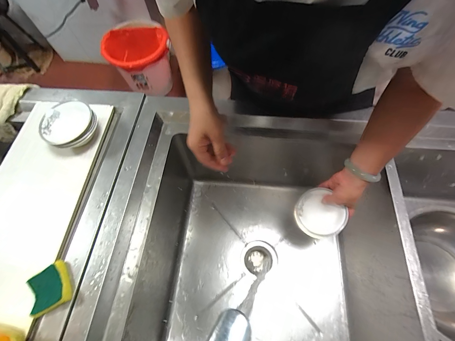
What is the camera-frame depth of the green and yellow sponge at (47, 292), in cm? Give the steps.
Edges: (63, 261), (33, 317)
Real span across the line of sight ≈ 11.2 cm
Span in the image = √((63 − 33)² + (317 − 261)²) = 64 px
Focal length ≈ 230 px
Depth = focal length × real span / span in the image = 230 × 11.2 / 64 = 40.2 cm
